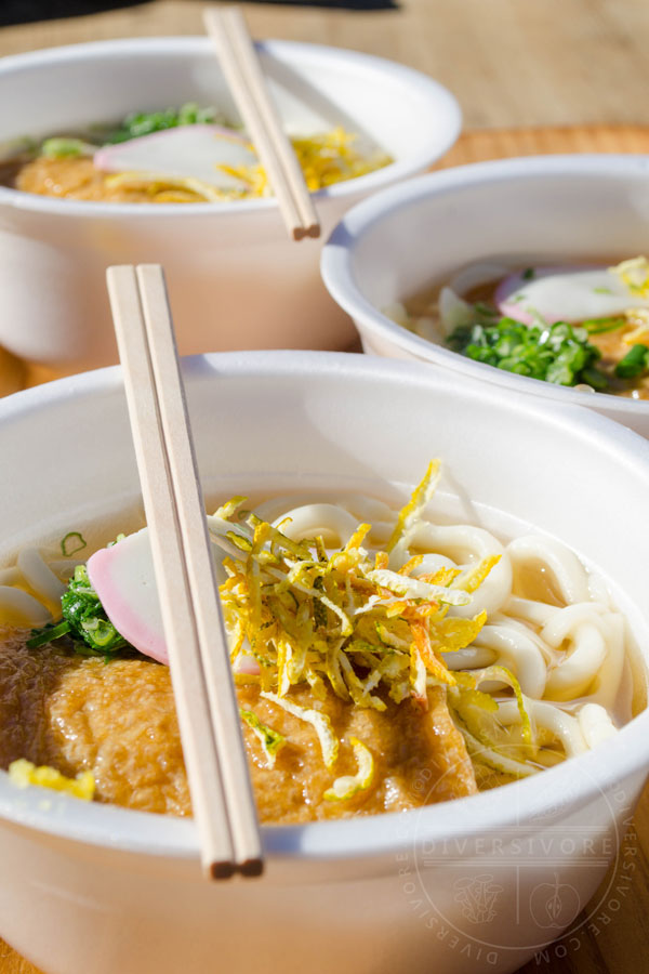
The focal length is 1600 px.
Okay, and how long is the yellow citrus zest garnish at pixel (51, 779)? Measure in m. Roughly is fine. Roughly 0.02 metres.
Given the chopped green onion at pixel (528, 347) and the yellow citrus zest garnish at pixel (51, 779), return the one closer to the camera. The yellow citrus zest garnish.
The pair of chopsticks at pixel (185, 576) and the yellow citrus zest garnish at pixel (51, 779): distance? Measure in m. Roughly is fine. Roughly 0.06 metres.
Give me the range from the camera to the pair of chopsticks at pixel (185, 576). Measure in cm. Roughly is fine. Roughly 39 centimetres.
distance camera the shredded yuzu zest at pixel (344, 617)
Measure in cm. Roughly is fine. Roughly 41 centimetres.
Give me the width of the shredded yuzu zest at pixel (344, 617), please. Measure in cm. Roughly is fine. Roughly 8 centimetres.
